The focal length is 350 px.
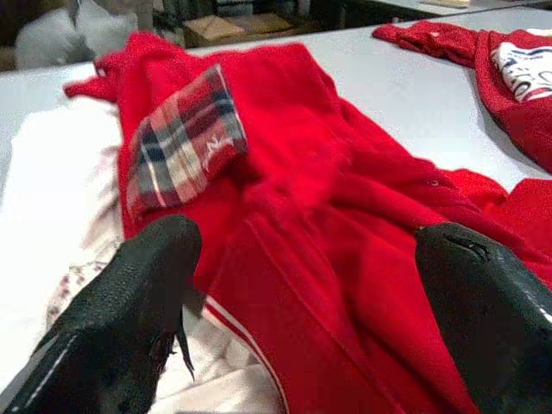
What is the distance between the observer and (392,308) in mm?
126

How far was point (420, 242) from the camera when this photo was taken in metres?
0.10

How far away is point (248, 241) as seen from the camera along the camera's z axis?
5.38 inches

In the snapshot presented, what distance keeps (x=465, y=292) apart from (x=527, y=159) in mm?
335

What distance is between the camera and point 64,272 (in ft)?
0.64

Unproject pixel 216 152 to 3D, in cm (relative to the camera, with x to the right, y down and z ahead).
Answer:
(-3.5, -3.0, 19.5)

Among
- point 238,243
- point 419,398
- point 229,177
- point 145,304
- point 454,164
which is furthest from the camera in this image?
point 454,164

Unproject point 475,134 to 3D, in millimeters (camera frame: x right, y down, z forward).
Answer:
(210, -77, 373)

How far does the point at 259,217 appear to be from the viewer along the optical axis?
0.14 meters

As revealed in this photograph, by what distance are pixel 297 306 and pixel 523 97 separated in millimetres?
414

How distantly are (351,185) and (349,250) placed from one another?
0.130 feet

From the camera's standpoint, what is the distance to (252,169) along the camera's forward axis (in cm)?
18.5

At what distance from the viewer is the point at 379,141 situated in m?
0.23

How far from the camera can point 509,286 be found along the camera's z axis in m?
0.06

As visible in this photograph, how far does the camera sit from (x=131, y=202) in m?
0.21

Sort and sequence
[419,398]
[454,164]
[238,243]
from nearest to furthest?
[419,398], [238,243], [454,164]

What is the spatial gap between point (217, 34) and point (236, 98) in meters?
1.23

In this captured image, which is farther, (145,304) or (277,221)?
(277,221)

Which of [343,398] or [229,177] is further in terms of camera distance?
[229,177]

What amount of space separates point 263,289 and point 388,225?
7.2 centimetres

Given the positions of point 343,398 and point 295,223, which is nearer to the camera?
point 343,398

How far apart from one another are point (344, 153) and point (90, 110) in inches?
11.56

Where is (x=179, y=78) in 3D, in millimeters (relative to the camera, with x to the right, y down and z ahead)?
(-84, -108, 294)
